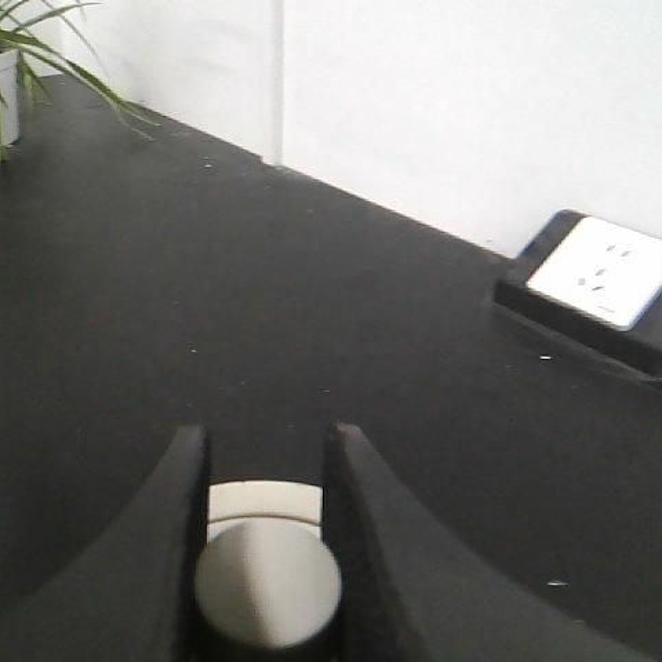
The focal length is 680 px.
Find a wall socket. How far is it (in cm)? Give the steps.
Position in the image: (608, 269)
Opposite edges: (558, 247), (660, 292)
Span in pixels = sqrt((660 - 558)^2 + (292 - 247)^2) = 111 px
Actual span ≈ 8.9 cm
Distance from the camera = focal length * actual span / span in pixels = 680 * 8.9 / 111 = 54.5 cm
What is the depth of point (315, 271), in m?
0.678
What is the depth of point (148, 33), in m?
1.120
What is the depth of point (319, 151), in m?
0.912
